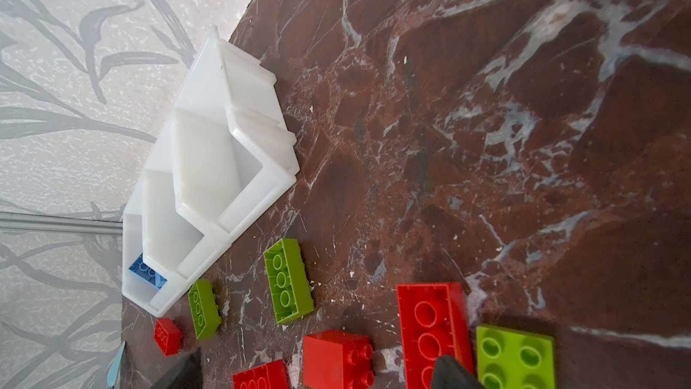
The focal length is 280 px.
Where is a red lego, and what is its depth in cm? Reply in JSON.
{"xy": [338, 352], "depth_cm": 19.1}
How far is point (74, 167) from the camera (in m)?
0.66
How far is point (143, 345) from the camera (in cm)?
58.2
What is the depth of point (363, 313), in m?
0.22
